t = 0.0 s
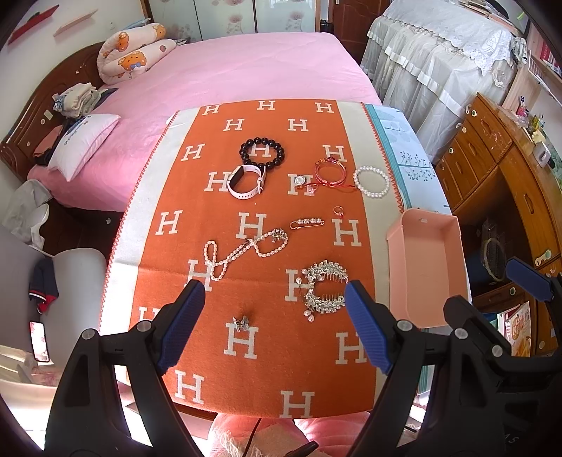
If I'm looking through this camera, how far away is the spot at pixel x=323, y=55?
About 1037 mm.
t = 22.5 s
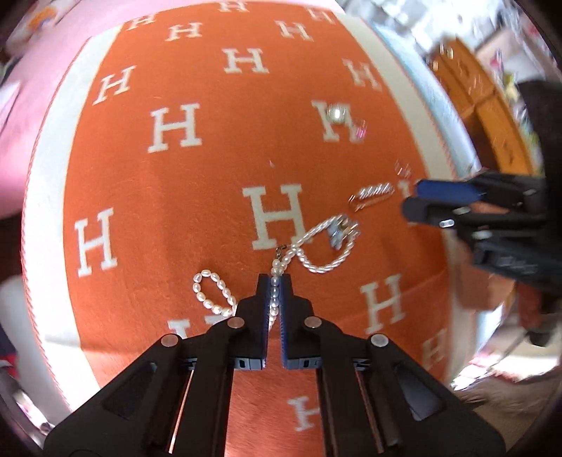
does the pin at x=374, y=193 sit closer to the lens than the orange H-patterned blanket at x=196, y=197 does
No
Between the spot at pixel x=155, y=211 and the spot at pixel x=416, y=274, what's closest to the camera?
The spot at pixel x=155, y=211 is closer.
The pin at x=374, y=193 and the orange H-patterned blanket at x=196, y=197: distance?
About 153 mm.
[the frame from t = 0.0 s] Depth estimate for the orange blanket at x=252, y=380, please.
It's 232 mm away.
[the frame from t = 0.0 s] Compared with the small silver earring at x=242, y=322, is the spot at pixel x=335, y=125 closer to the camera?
No
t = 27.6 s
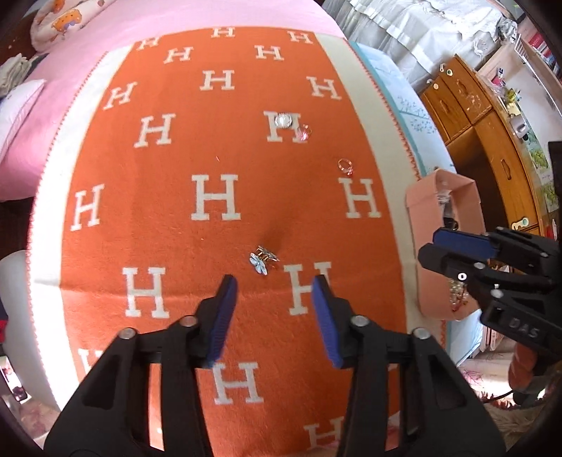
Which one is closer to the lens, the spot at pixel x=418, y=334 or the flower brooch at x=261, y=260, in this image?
The spot at pixel x=418, y=334 is in front.
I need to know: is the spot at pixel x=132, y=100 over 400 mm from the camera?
No
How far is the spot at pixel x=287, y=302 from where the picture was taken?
Roughly 183 mm from the viewpoint.
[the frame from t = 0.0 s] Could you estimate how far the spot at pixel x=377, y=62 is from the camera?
Roughly 1511 mm.
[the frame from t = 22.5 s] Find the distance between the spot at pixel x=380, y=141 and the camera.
Estimated at 198 mm.
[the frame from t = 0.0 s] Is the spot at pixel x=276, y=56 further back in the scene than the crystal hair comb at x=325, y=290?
Yes
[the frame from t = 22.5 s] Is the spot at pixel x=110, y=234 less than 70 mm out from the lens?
No
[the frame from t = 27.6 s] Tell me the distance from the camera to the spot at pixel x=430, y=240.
Around 187 mm.
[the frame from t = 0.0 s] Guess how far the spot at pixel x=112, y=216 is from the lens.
About 1151 mm from the camera.
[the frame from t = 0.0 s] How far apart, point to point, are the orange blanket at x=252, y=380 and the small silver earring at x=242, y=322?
Straight line: 85 mm.
